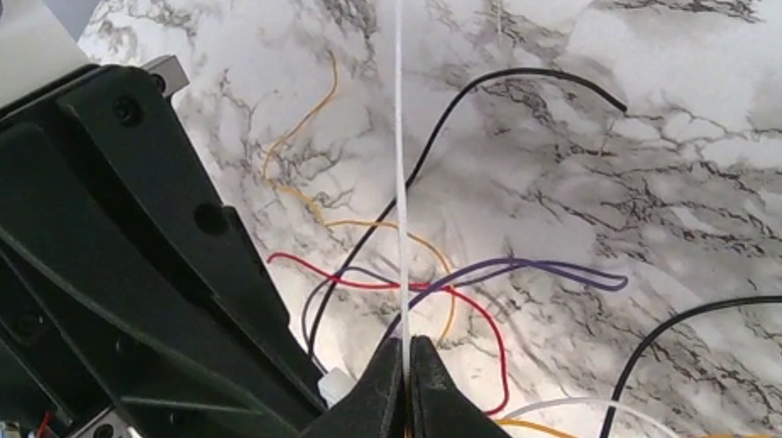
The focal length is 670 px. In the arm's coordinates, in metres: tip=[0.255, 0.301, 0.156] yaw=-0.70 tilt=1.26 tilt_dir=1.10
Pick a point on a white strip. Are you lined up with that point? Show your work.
White strip: at (400, 137)
Where the gripper would land, going straight down: (622, 407)
Error right in the image ~ -0.101 m
Error up in the image ~ 0.146 m
Image right, in the arm's axes = (cos(yaw), sin(yaw)) = (cos(-0.70), sin(-0.70)) = (0.765, -0.644)
Image up, in the arm's axes = (-sin(yaw), cos(yaw)) = (0.644, 0.765)
Move = error right * image right + error up * image up = -0.101 * (0.765, -0.644) + 0.146 * (0.644, 0.765) = (0.017, 0.177) m
New position = tip + move = (0.255, 0.301) + (0.017, 0.177) = (0.272, 0.478) m
Distance to move = sqrt(0.017**2 + 0.177**2) = 0.178 m
Lined up (within 0.02 m)? 0.178 >= 0.02, so no
